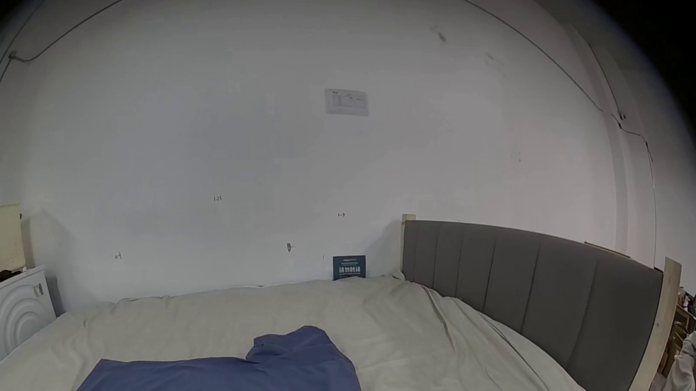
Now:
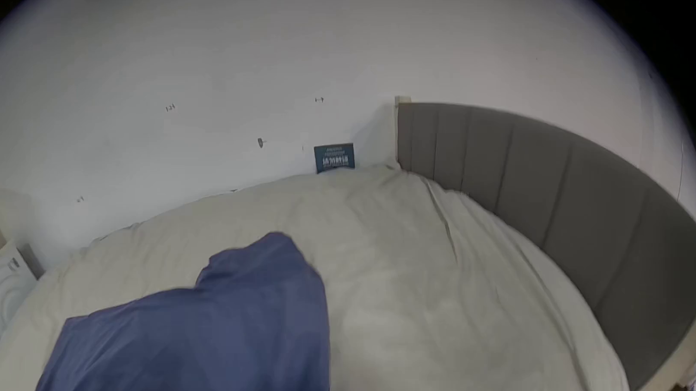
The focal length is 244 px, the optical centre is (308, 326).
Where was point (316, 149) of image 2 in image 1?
[335, 259]
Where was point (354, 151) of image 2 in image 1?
[365, 262]
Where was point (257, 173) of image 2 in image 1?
[283, 275]
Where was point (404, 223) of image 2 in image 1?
[411, 324]
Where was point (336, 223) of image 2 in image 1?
[357, 323]
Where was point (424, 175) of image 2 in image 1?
[425, 284]
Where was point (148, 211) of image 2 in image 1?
[181, 288]
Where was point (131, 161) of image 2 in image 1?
[175, 238]
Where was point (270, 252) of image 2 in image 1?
[309, 340]
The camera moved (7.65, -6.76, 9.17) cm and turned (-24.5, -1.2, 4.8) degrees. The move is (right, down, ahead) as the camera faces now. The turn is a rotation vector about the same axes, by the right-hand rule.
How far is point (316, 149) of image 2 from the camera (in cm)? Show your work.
Match in image 1: (335, 259)
Lens distortion: too large to triangulate
Estimated depth ≈ 88.0 cm
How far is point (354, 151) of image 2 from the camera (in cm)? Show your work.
Match in image 1: (365, 262)
Lens distortion: too large to triangulate
Estimated depth ≈ 89.8 cm
